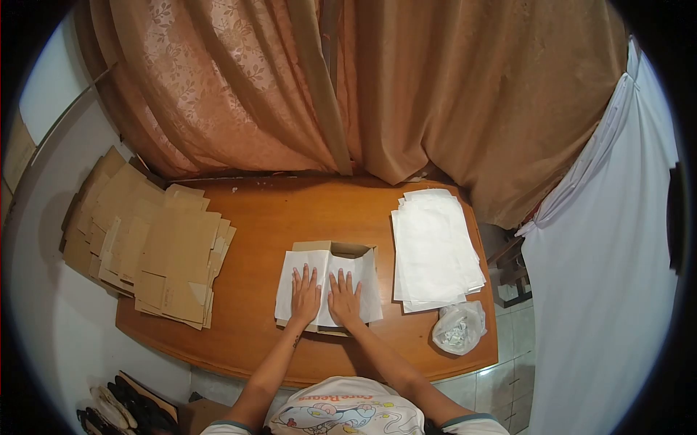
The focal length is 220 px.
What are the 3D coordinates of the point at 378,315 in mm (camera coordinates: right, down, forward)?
(90, 246, 525)

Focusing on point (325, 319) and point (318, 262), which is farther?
point (318, 262)

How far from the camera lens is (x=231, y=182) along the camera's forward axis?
894 millimetres

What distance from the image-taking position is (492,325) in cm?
59.9

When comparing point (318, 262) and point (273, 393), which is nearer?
point (273, 393)

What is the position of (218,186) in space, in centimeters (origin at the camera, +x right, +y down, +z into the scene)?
(-54.7, -14.2, 87.6)

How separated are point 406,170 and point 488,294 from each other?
1.895 ft

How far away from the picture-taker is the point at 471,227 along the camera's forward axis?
0.800m

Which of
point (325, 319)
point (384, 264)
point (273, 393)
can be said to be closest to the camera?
point (273, 393)

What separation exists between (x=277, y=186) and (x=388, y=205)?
1.484ft

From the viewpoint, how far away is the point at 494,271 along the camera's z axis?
1.455 m

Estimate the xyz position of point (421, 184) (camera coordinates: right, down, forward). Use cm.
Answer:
(34.3, -14.7, 92.7)

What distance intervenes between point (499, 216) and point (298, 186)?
96.5cm

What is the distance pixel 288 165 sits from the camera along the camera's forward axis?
86.7 centimetres

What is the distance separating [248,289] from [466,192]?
0.962 metres

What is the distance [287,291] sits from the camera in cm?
61.0

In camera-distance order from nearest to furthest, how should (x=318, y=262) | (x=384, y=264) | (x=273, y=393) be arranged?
1. (x=273, y=393)
2. (x=318, y=262)
3. (x=384, y=264)

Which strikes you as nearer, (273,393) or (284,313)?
(273,393)

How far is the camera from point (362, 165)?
0.918m

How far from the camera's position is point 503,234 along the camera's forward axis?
1.582m

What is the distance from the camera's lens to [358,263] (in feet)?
2.241

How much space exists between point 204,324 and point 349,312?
495 mm

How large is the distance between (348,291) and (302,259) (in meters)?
0.168
